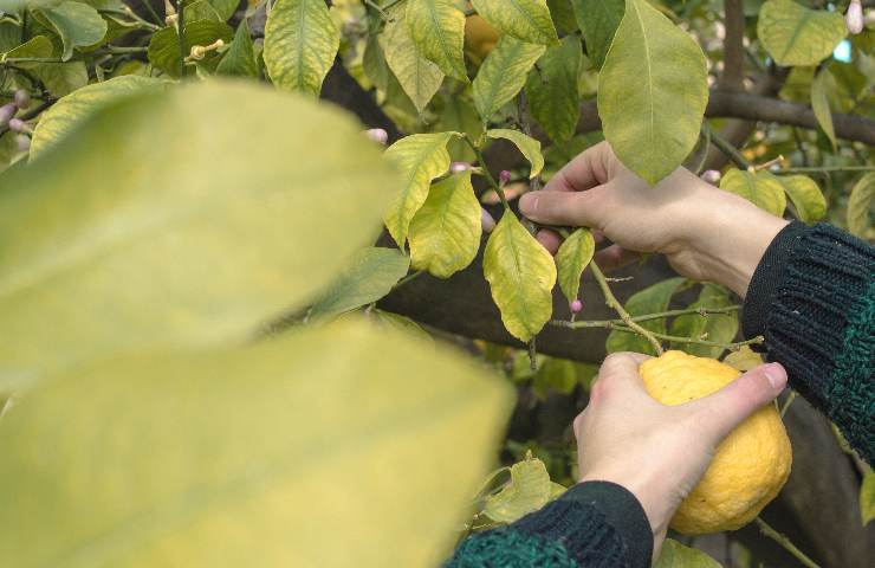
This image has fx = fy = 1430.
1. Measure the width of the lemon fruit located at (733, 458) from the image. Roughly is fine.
9 centimetres.
